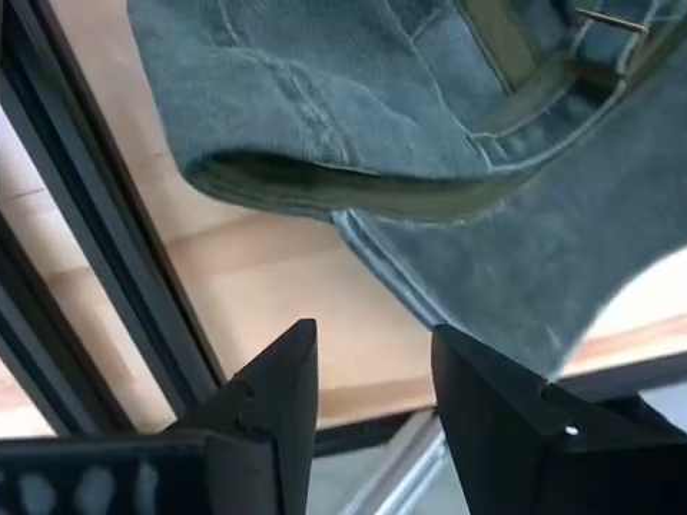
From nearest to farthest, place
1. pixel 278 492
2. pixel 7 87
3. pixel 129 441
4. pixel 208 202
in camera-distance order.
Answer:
pixel 129 441 < pixel 278 492 < pixel 7 87 < pixel 208 202

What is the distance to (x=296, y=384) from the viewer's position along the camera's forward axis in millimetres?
73

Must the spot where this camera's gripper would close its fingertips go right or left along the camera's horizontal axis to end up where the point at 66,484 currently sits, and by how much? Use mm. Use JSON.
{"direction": "left", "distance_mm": 30}

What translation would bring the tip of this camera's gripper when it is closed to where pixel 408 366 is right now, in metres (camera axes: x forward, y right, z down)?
(0.113, 0.022, 0.033)

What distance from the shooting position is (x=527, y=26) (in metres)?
0.147

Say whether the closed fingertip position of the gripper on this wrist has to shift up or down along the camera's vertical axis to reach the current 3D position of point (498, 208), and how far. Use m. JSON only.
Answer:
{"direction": "up", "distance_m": 0.036}

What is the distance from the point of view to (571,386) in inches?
9.07

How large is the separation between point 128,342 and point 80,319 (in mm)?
22

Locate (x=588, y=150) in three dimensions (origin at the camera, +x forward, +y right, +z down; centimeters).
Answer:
(15.5, 8.2, -3.6)

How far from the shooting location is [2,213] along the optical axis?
178 mm

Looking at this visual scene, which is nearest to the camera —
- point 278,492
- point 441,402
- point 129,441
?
point 129,441

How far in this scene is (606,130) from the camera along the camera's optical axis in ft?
0.500

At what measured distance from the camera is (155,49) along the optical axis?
0.329ft

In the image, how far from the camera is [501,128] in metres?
0.149

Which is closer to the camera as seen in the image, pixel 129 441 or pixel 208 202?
pixel 129 441

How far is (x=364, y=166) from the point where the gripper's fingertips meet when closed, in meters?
0.042

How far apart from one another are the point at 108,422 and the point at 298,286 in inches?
4.38

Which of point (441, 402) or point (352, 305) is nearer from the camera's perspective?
point (441, 402)

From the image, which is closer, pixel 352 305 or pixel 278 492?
pixel 278 492

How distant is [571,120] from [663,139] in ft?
0.109

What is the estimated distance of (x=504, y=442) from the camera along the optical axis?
7.1 centimetres

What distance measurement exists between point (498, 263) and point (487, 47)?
0.069 metres

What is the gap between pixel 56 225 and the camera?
180 mm

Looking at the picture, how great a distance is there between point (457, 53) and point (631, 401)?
199mm

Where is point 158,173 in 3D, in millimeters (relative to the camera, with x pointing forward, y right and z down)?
(177, -71, -32)

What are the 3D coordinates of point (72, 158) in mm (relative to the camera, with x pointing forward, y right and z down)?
(156, -92, -34)

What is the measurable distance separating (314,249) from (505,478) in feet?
0.439
